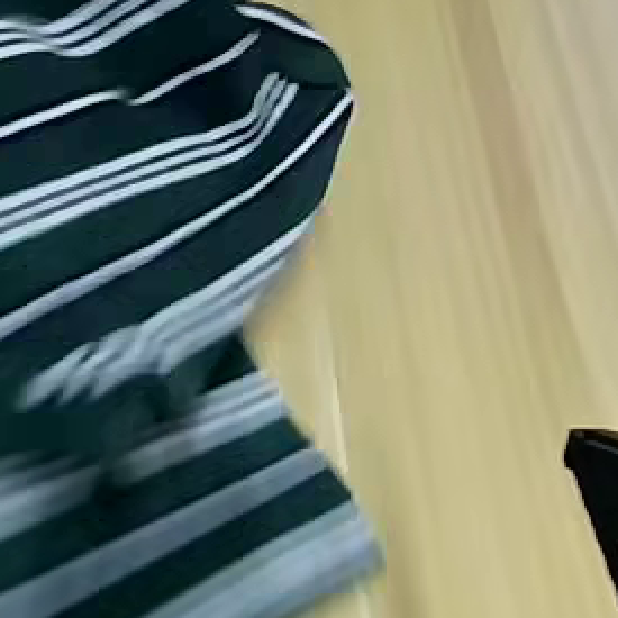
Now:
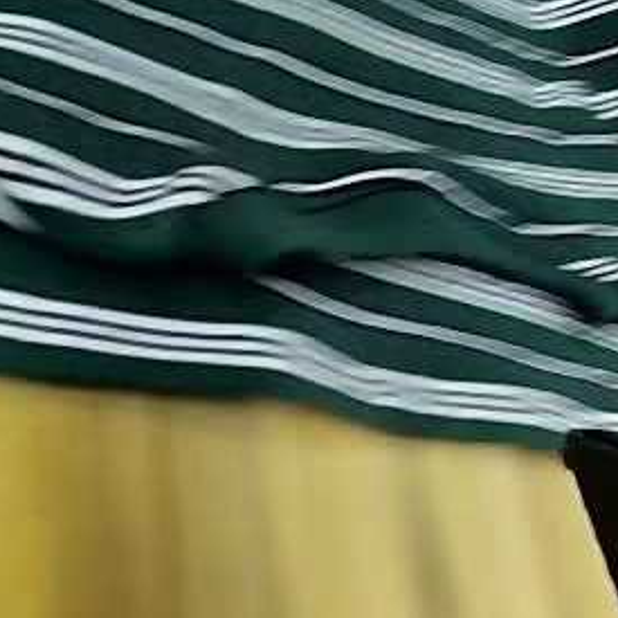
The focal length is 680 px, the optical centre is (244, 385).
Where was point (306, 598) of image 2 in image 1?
out of view
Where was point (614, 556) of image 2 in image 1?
on the gripper
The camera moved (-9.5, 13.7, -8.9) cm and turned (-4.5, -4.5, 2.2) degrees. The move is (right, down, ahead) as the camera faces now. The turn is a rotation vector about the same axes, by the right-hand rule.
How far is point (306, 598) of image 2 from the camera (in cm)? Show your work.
Match in image 1: out of view, so can't triangulate
Depth ~ 14.2 cm
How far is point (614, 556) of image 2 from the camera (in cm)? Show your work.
Match in image 1: it moves with the camera, so can't triangulate
Depth ~ 8.6 cm
